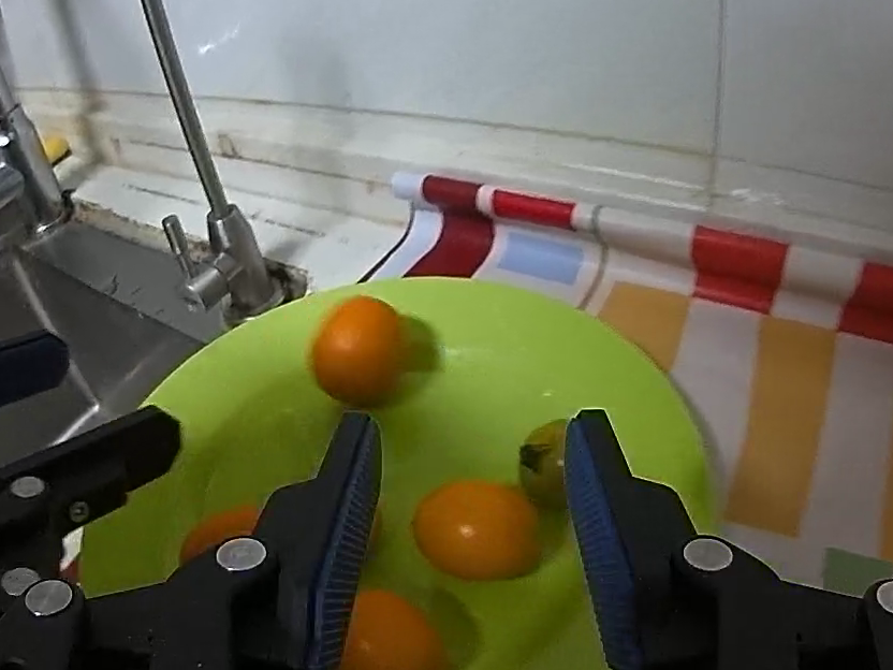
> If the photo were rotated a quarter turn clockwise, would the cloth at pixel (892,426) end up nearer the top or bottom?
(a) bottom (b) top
(a)
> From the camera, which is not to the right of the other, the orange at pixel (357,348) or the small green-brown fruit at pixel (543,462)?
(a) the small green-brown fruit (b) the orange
(b)
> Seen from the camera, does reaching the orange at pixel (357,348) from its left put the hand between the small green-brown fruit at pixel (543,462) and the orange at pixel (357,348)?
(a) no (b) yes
(a)
